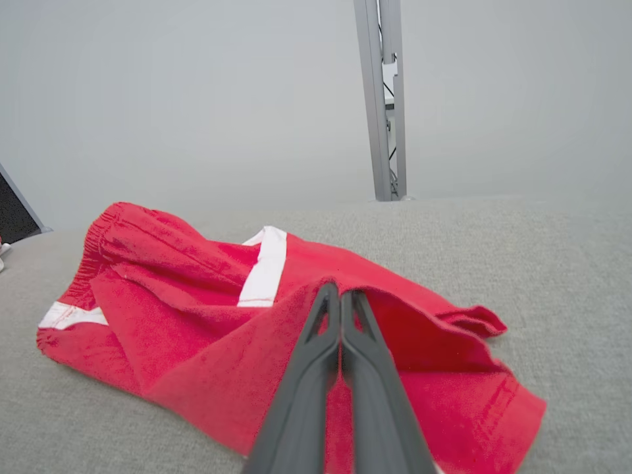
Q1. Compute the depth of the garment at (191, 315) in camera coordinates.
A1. approx. 19.7 centimeters

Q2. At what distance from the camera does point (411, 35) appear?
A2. approx. 49.4 centimeters

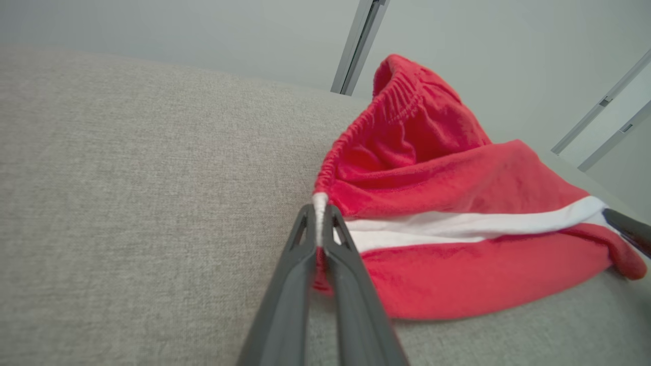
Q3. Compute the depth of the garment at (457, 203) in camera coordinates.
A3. approx. 14.2 centimeters

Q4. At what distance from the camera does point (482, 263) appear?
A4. approx. 14.3 centimeters

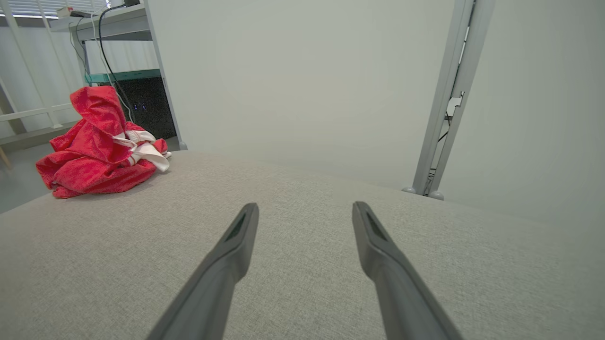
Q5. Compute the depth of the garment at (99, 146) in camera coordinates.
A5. approx. 34.4 centimeters

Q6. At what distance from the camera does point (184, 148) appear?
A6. approx. 104.2 centimeters

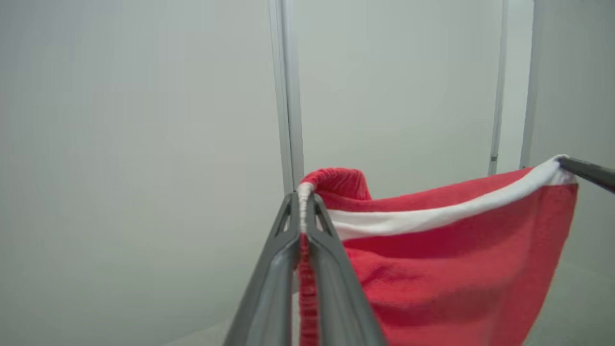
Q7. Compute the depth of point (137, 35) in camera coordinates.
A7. approx. 43.6 centimeters

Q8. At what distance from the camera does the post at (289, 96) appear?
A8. approx. 58.7 centimeters

